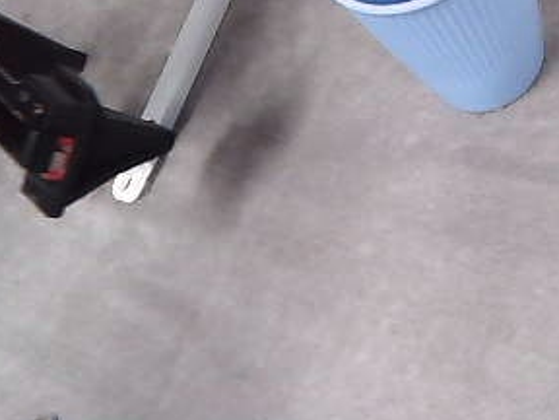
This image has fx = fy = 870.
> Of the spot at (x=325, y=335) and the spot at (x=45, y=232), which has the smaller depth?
spot at (x=325, y=335)
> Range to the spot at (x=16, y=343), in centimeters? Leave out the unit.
49.3
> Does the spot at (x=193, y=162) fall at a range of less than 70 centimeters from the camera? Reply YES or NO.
YES
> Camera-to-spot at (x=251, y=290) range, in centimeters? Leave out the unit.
43.2
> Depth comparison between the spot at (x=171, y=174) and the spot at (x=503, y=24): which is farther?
spot at (x=171, y=174)
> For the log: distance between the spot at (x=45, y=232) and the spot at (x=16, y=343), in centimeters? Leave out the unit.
6.4
